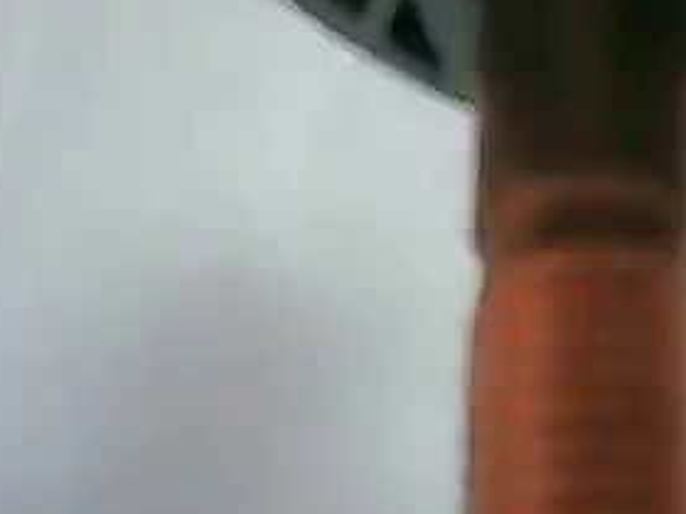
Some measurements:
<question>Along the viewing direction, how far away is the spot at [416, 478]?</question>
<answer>19.0 centimeters.</answer>
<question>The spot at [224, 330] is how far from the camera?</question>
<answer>18.2 centimeters.</answer>
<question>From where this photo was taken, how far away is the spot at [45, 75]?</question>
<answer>16.6 centimeters.</answer>
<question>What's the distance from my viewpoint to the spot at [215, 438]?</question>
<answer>19.0 centimeters.</answer>
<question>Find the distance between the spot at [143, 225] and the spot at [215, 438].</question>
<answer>4.1 centimeters.</answer>
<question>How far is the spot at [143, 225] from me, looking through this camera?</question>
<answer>17.5 centimeters.</answer>
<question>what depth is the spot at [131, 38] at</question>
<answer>16.3 centimeters.</answer>
